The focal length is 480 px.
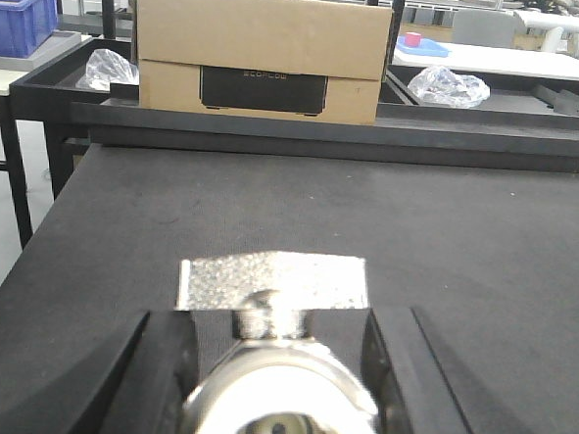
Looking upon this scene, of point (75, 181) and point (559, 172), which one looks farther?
point (559, 172)

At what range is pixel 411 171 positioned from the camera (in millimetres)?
946

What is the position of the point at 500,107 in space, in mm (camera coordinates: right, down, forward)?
(690, -361, 1616)

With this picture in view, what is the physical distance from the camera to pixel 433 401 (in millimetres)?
79

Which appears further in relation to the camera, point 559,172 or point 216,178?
point 559,172

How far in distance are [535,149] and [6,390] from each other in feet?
3.175

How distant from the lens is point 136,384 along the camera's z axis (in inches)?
3.28

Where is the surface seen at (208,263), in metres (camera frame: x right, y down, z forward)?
(-0.018, 0.010, 0.105)

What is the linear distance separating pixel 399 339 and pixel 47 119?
128.6 cm

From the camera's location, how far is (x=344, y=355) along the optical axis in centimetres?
50.4

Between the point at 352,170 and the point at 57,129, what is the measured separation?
0.838m

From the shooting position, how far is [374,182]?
0.888 m

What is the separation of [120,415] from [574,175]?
1.118 meters

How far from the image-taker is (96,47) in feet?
4.978

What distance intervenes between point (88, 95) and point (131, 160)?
0.407 meters

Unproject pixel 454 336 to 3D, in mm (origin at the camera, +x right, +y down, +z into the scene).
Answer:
(187, 136, 568)

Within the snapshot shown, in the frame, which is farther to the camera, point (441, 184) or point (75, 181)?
point (441, 184)

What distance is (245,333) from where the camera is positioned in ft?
0.319

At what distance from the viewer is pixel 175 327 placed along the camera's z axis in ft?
0.329

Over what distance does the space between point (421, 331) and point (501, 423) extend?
0.025m

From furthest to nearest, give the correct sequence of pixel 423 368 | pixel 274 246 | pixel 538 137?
1. pixel 538 137
2. pixel 274 246
3. pixel 423 368

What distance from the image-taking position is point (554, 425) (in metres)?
0.485

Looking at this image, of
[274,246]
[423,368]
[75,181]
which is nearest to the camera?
[423,368]
